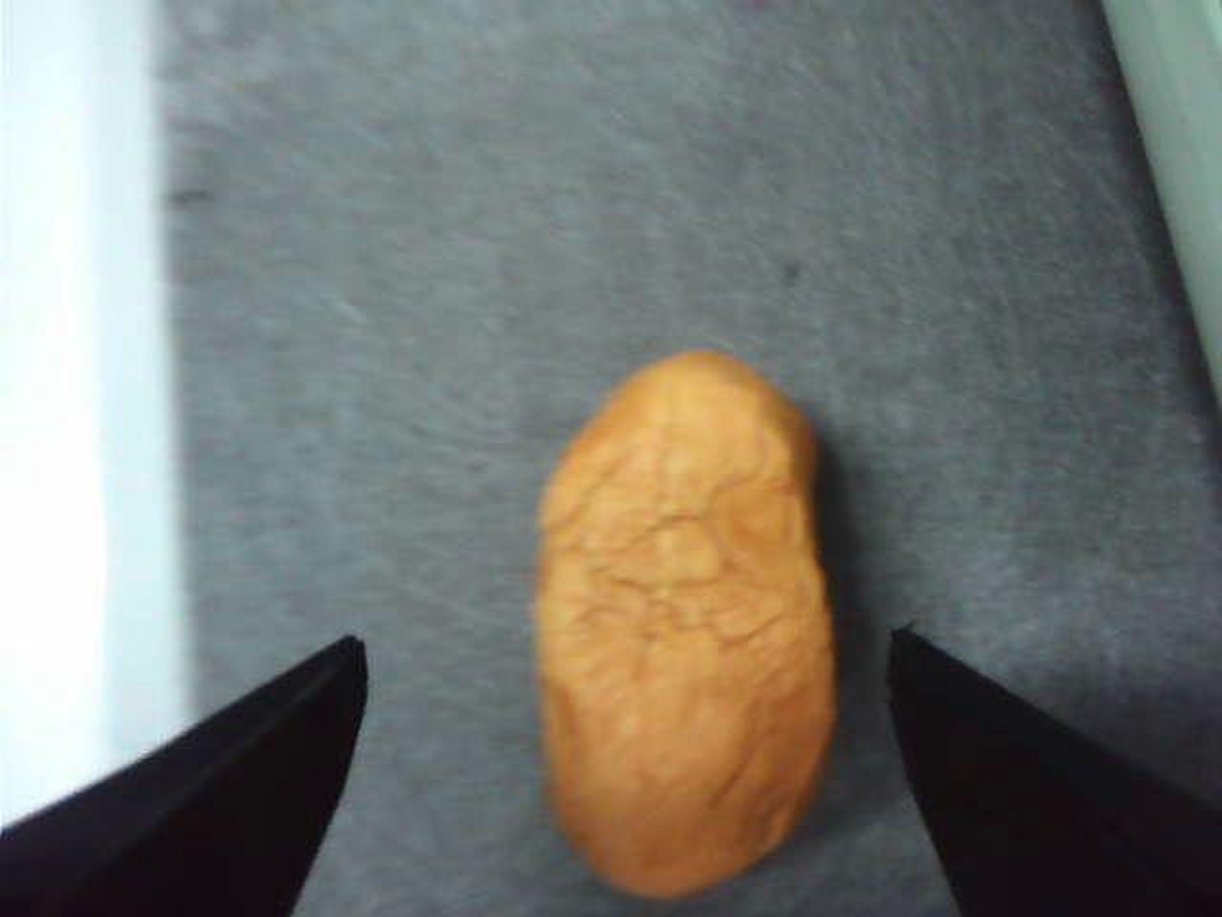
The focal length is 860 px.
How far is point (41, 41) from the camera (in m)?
0.221
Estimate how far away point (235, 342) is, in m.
0.201
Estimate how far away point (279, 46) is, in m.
0.215
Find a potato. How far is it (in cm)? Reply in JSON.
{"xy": [688, 614], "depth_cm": 13.9}
